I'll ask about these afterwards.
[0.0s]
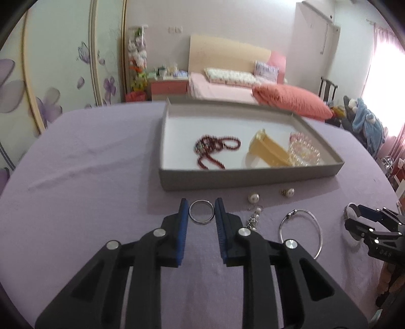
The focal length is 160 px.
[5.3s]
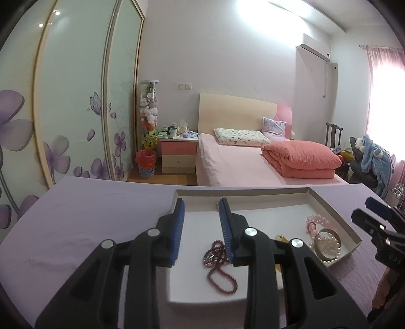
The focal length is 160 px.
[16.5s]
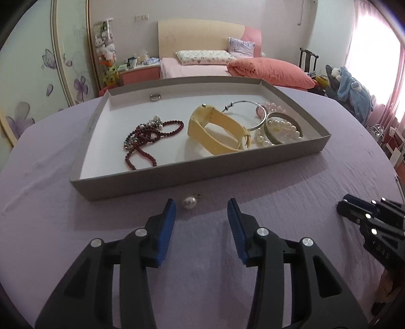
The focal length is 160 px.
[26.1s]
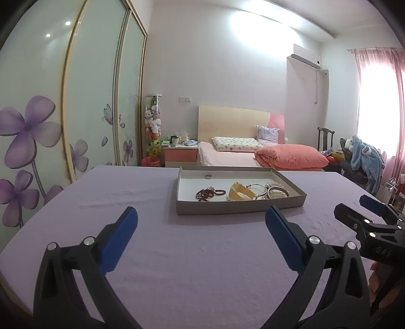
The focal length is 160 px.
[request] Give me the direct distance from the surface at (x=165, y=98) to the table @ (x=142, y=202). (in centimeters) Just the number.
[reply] 213.7
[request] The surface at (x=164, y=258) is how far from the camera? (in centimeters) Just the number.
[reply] 20.2
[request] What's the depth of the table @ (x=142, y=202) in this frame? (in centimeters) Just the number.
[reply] 34.1
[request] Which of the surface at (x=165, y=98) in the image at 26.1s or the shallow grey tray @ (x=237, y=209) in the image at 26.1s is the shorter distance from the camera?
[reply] shallow grey tray @ (x=237, y=209) in the image at 26.1s
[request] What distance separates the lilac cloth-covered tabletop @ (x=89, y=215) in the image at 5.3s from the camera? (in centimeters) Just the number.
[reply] 22.8
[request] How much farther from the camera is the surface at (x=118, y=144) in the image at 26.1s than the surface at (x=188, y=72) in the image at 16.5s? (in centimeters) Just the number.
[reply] 20.6
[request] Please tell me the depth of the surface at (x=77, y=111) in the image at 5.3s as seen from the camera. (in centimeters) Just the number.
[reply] 75.0
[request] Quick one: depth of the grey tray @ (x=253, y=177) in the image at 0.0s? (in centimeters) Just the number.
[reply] 17.7
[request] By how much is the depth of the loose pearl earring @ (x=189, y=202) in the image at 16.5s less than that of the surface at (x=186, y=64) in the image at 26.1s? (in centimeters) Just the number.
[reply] 186.4
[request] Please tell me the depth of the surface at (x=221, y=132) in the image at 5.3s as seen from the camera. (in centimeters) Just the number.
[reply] 187.1
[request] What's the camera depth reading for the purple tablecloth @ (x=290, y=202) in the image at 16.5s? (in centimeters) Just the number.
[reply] 13.9
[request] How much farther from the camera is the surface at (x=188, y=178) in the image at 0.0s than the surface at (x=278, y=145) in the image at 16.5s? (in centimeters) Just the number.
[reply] 2.2
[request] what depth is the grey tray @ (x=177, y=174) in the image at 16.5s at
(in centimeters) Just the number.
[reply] 13.0
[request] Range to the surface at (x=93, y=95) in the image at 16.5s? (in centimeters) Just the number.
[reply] 144.9
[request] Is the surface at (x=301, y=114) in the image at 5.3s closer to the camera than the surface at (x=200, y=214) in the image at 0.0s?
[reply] nope
